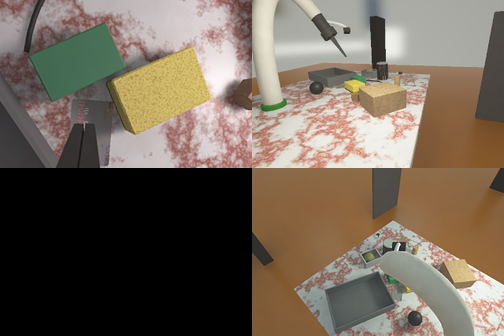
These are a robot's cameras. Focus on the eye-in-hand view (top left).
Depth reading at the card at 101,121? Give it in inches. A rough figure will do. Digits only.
12
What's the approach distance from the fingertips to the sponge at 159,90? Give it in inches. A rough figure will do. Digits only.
5
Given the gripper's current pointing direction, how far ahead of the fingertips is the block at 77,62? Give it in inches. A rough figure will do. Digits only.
5
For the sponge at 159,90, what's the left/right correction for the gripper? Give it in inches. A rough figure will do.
right by 3
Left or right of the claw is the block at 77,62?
left
